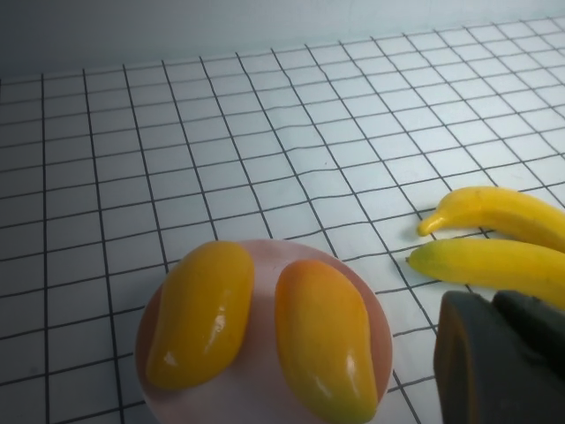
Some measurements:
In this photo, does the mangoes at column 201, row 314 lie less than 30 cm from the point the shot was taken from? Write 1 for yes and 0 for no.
0
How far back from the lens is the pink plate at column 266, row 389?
Its depth is about 38 cm.
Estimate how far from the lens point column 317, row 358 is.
Roughly 33 cm from the viewpoint.
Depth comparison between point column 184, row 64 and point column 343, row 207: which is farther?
That's point column 184, row 64.
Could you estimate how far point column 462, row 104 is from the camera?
It's roughly 61 cm from the lens.
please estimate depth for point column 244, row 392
37 cm, roughly.
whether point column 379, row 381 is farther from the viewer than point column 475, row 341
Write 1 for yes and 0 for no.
1
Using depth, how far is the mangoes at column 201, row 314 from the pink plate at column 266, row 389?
Roughly 7 cm.
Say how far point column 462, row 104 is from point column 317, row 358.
About 40 cm, straight-line.
